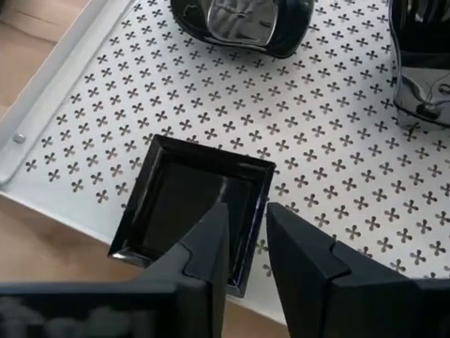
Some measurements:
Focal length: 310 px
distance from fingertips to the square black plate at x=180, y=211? From the end effector fingertips to the square black plate at x=180, y=211 it is 5.1 centimeters.
